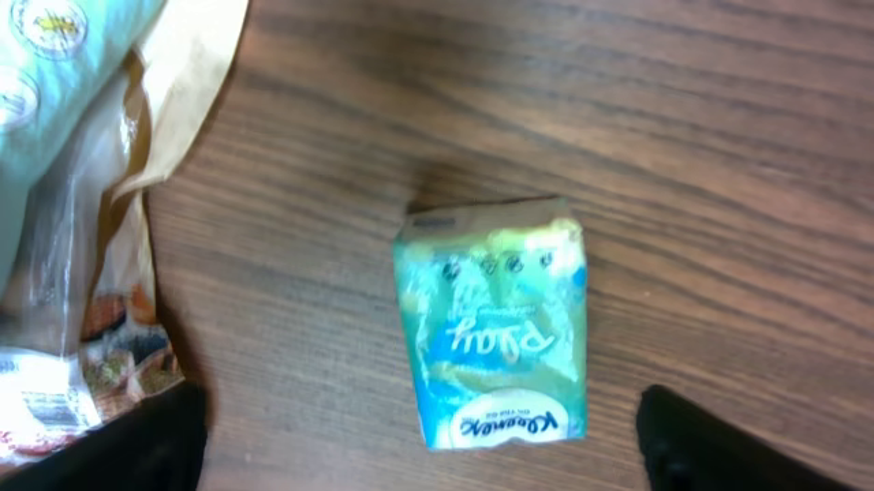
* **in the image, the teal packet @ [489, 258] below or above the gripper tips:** Above
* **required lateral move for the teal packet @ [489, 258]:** Right
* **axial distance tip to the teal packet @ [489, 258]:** 2.2 cm
